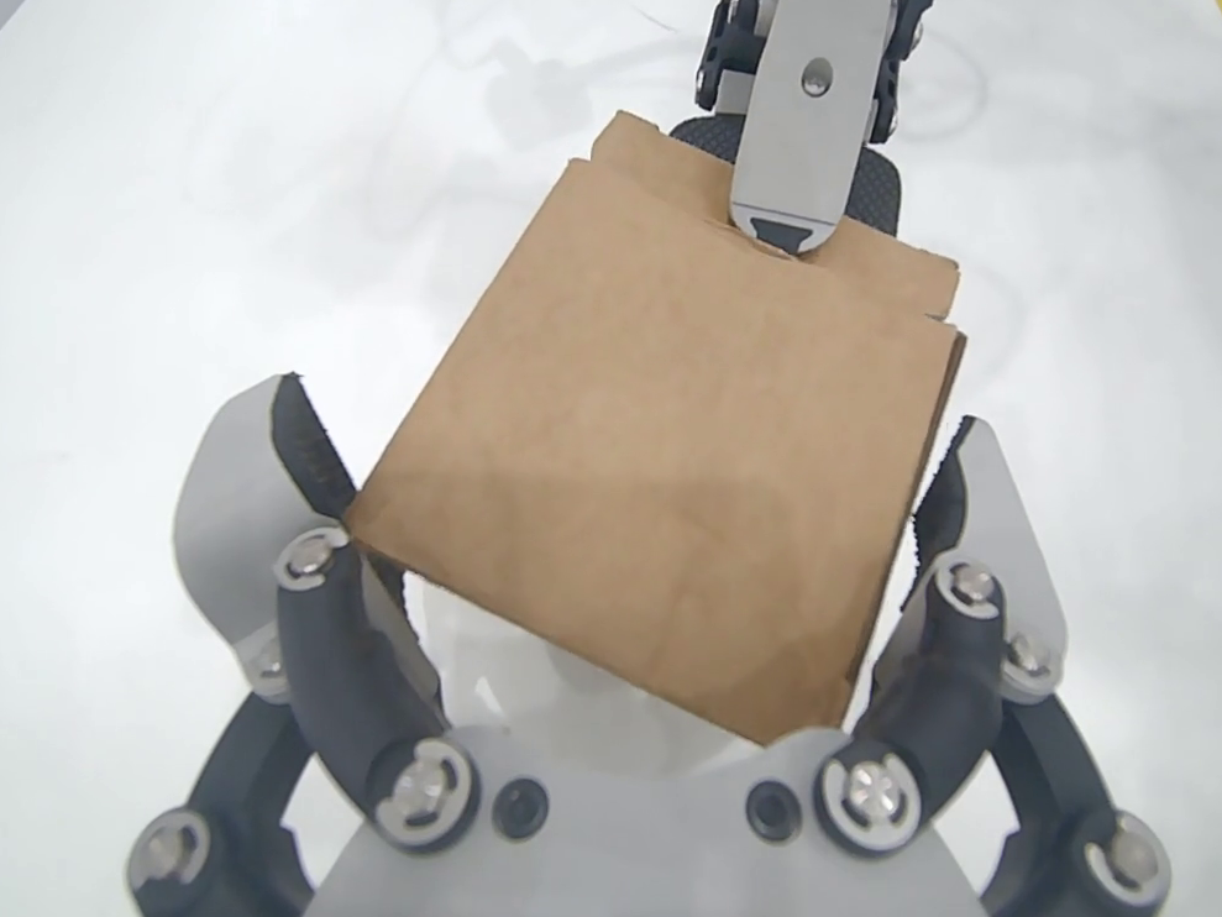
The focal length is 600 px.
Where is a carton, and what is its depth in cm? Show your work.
Position in the image: (664, 422)
Opposite edges: (469, 316), (902, 527)
Span in pixels = √((902 - 469)² + (527 - 316)²) = 482 px
Real span ≈ 8.6 cm
Depth = focal length · real span / span in pixels = 600 · 8.6 / 482 = 10.7 cm
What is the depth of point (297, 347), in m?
0.184
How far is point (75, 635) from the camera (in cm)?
14.7
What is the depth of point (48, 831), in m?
0.127
